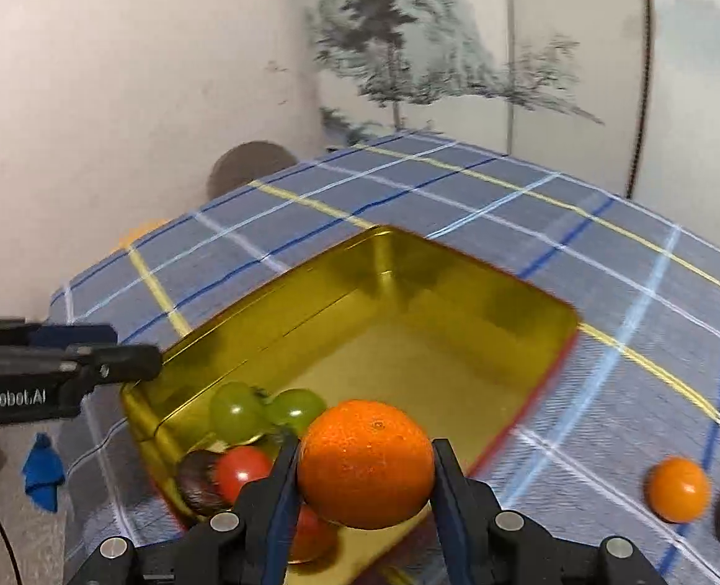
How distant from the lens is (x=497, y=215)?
1.351 ft

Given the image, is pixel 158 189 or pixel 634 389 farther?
pixel 158 189

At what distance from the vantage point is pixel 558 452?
18.2 centimetres

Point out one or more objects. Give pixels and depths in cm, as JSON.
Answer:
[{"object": "small orange tomato", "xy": [678, 489], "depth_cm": 12.3}, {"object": "gold tin", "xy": [405, 278], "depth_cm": 31.7}]

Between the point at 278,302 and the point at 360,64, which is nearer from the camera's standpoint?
the point at 278,302

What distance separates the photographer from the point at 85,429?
22.4 centimetres

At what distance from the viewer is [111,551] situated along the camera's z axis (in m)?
0.054

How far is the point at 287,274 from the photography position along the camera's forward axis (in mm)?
260

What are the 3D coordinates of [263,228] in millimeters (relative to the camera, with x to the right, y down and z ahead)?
(-112, -77, 437)

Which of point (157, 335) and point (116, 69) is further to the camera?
point (116, 69)

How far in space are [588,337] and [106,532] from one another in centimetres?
35.8

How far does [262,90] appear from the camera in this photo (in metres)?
1.565

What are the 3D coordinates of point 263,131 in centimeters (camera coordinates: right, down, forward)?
(-45.1, -77.5, 165.8)

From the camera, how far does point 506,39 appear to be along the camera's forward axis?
35.37 inches

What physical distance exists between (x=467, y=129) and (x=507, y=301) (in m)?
1.134

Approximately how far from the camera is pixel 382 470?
8.8 cm

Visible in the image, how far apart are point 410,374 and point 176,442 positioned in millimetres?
160

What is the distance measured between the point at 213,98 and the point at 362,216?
1.438 m
